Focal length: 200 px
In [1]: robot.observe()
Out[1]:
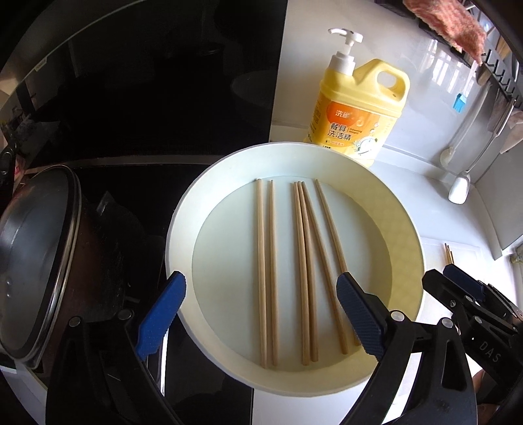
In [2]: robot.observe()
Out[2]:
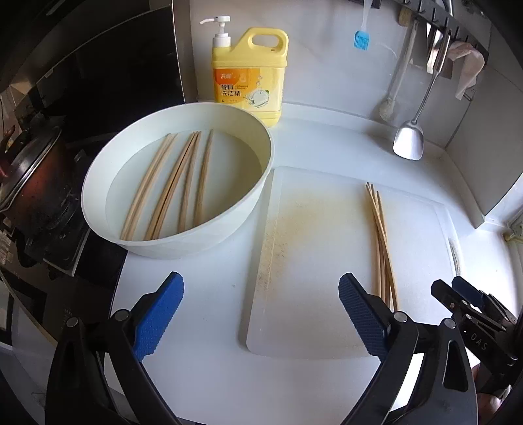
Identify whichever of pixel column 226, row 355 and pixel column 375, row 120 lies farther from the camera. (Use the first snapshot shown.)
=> Pixel column 375, row 120.
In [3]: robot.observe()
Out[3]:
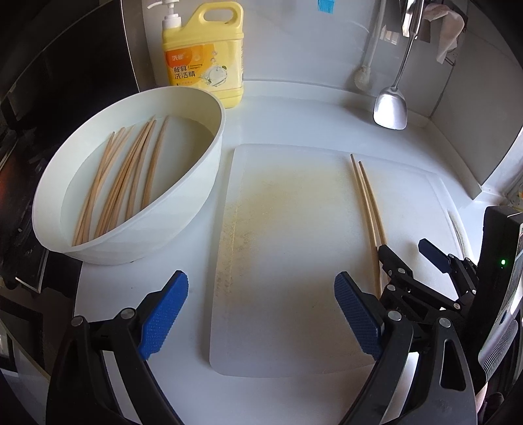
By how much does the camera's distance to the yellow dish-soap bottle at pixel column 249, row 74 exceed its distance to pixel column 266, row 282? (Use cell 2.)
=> 7.4 cm more distance.
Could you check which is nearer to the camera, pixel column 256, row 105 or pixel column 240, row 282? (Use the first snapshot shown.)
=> I'd say pixel column 240, row 282.
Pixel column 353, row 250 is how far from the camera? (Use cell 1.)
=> Looks like 24.0 cm.
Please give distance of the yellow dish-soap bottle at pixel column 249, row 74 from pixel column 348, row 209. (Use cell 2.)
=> Estimated: 28.6 cm.
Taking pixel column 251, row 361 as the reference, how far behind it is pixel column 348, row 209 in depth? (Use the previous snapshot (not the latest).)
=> Just about 10.2 cm.
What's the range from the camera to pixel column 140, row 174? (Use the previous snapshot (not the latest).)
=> 28.3 cm or so.
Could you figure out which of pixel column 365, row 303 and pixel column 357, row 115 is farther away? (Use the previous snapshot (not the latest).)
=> I'd go with pixel column 357, row 115.
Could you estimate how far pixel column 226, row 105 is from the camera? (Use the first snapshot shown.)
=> Looks like 24.7 cm.
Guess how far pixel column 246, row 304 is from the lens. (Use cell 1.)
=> Close to 19.5 cm.
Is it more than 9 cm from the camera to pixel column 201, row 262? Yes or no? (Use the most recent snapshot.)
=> Yes
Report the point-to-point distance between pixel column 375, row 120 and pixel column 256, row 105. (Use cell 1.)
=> Approximately 17.7 cm.
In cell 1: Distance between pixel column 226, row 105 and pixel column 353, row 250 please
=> It comes to 26.1 cm.
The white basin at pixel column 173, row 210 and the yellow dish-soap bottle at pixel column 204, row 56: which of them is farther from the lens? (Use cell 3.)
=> the yellow dish-soap bottle
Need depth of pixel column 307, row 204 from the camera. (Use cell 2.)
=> I'd estimate 27.8 cm.
